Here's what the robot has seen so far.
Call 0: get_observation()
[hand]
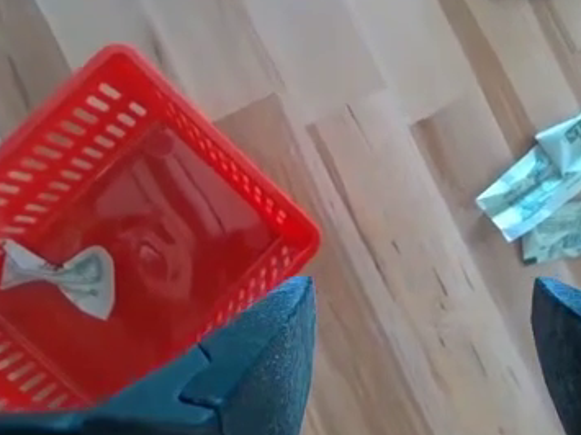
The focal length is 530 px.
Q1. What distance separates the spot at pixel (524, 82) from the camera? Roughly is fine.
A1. Somewhere near 26 centimetres.

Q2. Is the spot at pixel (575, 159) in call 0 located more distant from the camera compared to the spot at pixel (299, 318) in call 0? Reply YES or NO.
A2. YES

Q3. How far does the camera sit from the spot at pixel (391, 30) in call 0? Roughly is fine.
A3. Depth: 27 centimetres.

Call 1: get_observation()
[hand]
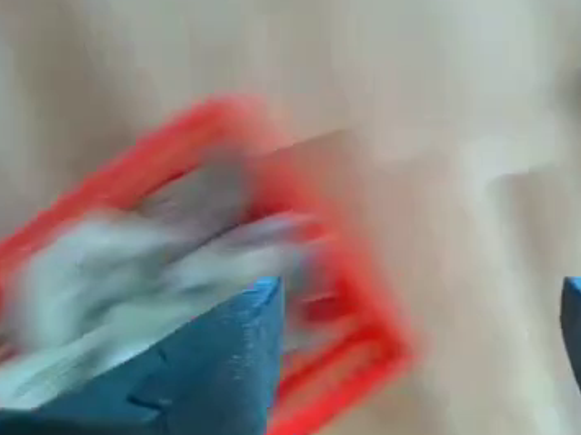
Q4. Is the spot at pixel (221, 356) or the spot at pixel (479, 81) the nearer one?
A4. Going with the spot at pixel (221, 356).

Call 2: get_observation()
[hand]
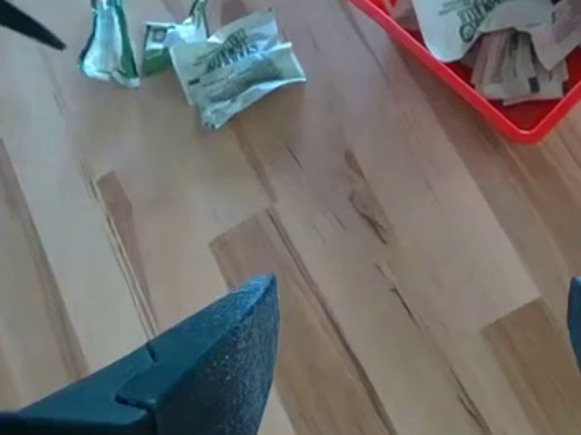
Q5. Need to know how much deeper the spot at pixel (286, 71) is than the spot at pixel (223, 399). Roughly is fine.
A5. 20 centimetres farther.

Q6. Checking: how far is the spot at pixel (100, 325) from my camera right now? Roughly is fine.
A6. It's roughly 31 centimetres from the lens.

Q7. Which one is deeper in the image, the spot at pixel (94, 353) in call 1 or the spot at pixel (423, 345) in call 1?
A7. The spot at pixel (423, 345) in call 1 lies farther out.

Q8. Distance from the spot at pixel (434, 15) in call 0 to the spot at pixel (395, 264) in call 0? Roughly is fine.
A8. approx 13 centimetres

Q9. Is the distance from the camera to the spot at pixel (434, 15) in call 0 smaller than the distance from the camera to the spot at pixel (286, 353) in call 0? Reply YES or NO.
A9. NO

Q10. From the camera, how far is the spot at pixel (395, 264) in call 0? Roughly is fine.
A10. Its depth is about 27 centimetres.

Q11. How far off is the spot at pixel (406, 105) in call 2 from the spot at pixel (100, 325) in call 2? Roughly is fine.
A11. roughly 20 centimetres

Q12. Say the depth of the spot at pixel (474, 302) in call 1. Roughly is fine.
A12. 24 centimetres from the camera.

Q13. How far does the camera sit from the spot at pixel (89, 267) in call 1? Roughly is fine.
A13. Its depth is about 21 centimetres.

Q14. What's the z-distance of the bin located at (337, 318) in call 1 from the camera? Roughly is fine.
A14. It's roughly 23 centimetres from the lens.

